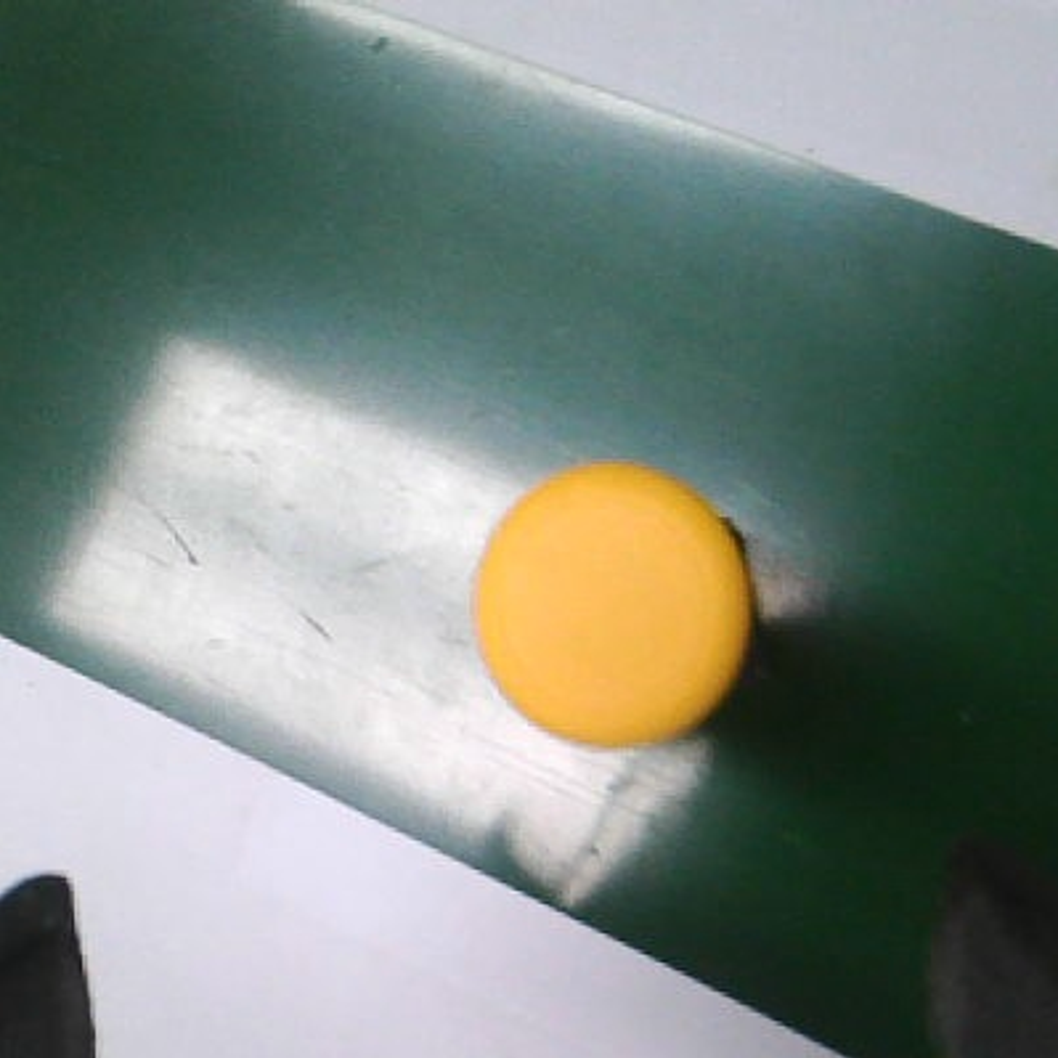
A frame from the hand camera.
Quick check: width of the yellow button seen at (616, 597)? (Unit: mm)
31 millimetres

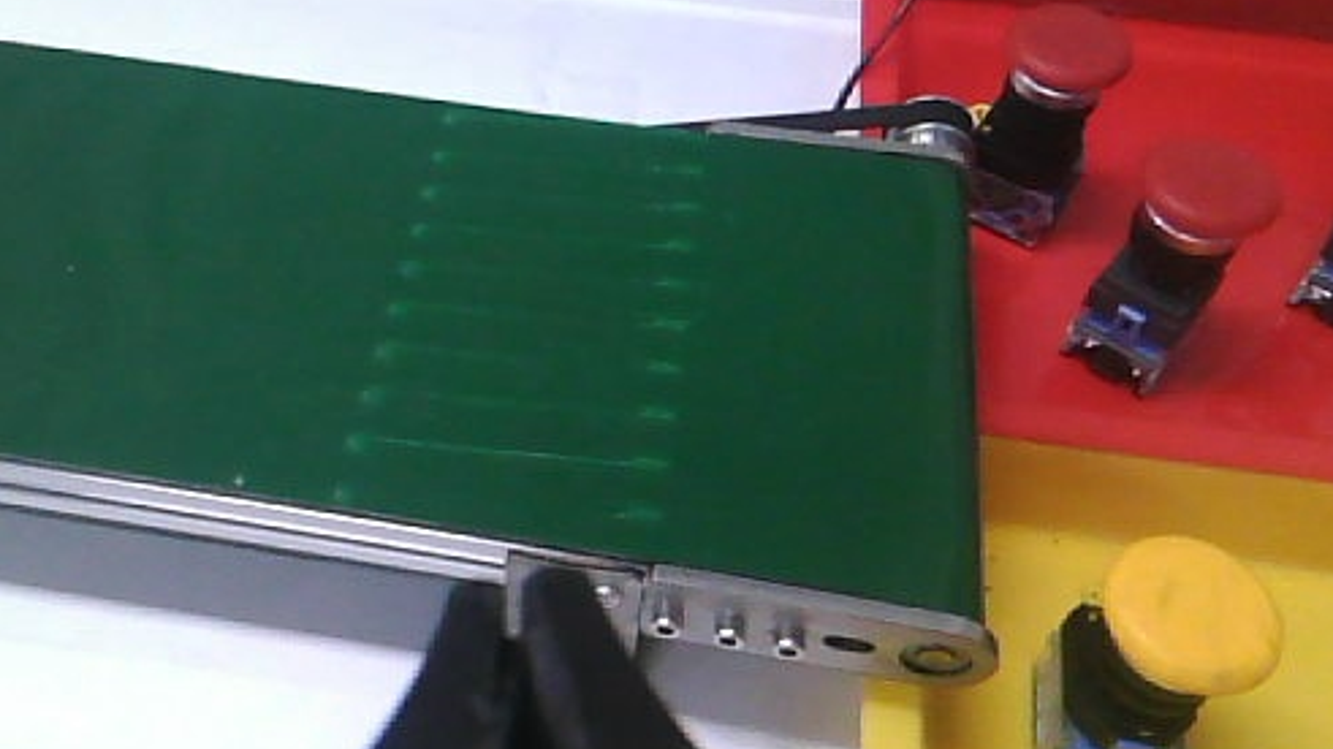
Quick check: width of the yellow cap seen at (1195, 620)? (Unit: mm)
36 millimetres

